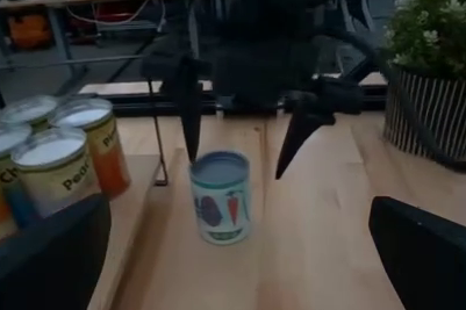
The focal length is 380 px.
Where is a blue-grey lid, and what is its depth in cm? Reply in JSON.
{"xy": [219, 170], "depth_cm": 40.4}
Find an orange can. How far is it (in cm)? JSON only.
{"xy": [85, 113], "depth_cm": 39.4}
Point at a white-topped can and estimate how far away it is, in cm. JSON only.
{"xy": [51, 158], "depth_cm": 32.2}
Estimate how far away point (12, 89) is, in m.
3.605
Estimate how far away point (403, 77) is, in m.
0.509
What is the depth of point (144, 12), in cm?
361.4
